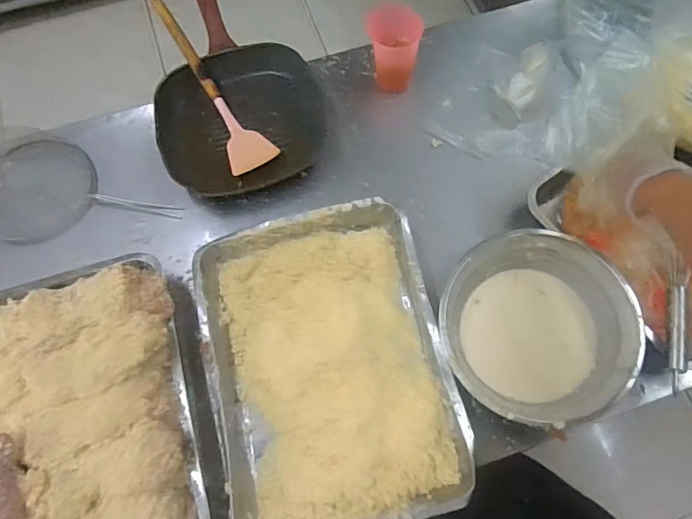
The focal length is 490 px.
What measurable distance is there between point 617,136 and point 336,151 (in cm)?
38.5

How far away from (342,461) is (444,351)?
177 mm

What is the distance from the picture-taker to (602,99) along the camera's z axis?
0.59 metres

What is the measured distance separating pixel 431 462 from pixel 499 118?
511mm

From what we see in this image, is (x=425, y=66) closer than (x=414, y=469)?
No

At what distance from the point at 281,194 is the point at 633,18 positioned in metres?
0.68

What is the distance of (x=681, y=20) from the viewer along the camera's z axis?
1.952 feet

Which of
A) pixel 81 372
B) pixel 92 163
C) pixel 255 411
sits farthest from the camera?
pixel 92 163

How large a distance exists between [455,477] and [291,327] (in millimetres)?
267

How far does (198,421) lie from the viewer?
2.098 feet

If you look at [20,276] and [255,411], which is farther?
[20,276]

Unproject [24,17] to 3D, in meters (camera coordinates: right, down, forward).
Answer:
(-1.358, -1.031, 2.249)

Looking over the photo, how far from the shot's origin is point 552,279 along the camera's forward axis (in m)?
0.64

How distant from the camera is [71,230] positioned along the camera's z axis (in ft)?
2.47

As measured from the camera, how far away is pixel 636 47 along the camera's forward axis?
59.4cm

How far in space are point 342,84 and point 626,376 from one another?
1.924ft

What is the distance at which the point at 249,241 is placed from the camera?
657 mm

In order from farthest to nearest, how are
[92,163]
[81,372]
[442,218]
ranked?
[92,163], [442,218], [81,372]

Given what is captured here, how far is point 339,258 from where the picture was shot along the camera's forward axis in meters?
0.67

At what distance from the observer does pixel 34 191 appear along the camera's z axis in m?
0.72

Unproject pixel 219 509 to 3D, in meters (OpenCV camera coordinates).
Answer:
(-0.146, 0.295, 0.592)

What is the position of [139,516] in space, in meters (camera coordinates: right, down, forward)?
(-0.199, 0.251, 0.497)

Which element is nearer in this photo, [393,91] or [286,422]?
[286,422]
